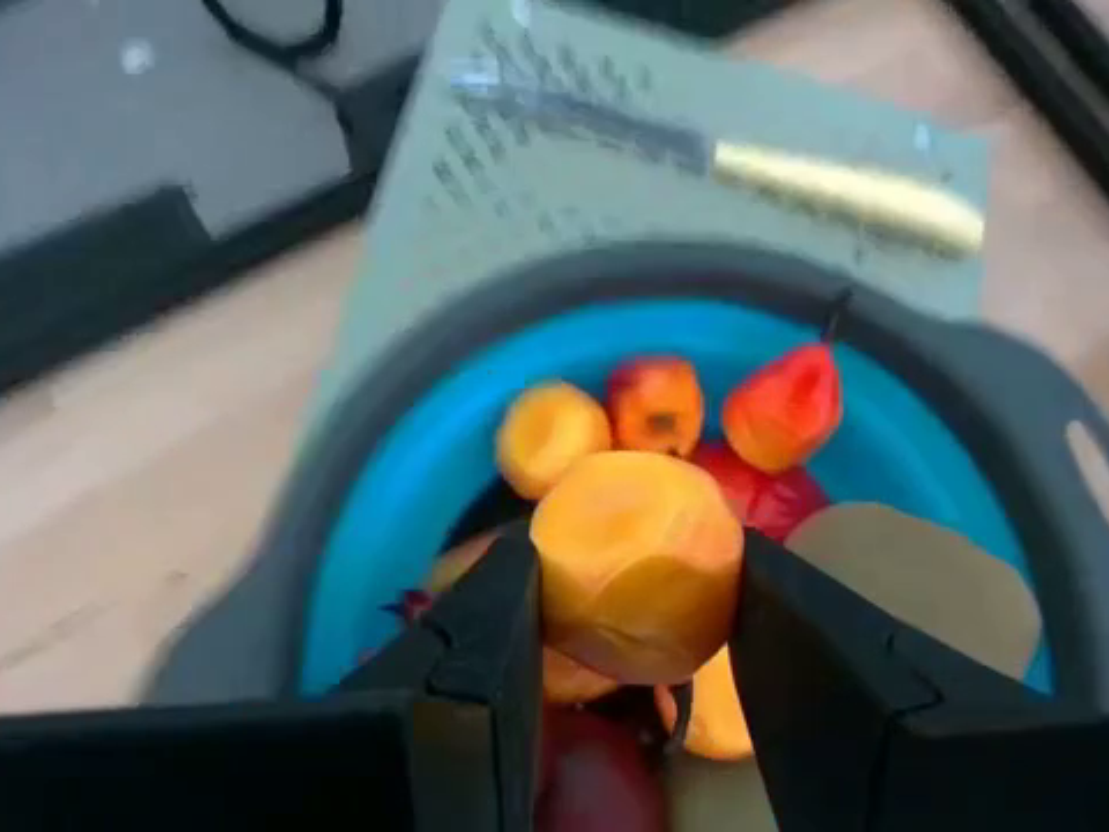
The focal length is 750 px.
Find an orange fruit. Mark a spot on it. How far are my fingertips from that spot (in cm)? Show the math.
Where the fingertips would meet: pixel (636, 556), depth ≈ 11.0 cm
Orange fruit: pixel (636, 562), depth ≈ 9.0 cm
Ahead = object depth - fingertip depth = 9.0 - 11.0 = -2.0 cm
Right of the fingertips ≈ -0.2 cm
Down from the fingertips ≈ -0.2 cm
Distance = sqrt(ahead^2 + right^2 + down^2) = sqrt((-2.0)^2 + (-0.2)^2 + (-0.2)^2) = 2.0 cm
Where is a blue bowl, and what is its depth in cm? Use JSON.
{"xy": [380, 495], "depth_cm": 17.7}
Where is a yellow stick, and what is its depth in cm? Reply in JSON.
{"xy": [839, 195], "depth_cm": 28.8}
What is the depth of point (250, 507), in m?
0.378
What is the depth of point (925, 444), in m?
0.202
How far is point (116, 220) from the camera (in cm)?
40.9
